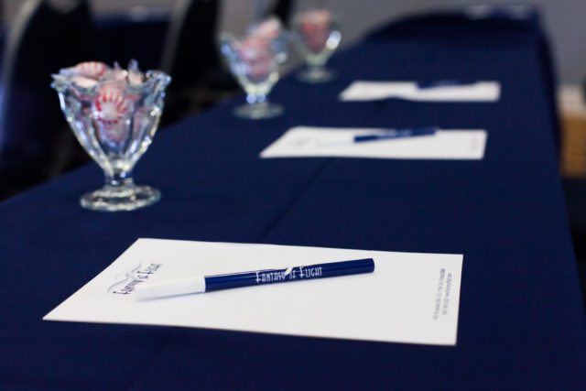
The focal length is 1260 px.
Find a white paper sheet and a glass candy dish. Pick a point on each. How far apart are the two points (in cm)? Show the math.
White paper sheet: at (288, 305), depth ≈ 70.2 cm
Glass candy dish: at (113, 125), depth ≈ 89.2 cm
Offset across the image ≈ 16.7 cm
Depth offset = 89.2 − 70.2 = 19.0 cm
Distance = √(offset across the image² + depth offset²) = √(16.7² + 19.0²) = 25.3 cm
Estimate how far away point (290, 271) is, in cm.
73.3
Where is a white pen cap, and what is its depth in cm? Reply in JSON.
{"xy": [169, 287], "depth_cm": 71.4}
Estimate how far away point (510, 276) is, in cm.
73.7
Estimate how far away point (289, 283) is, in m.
0.733
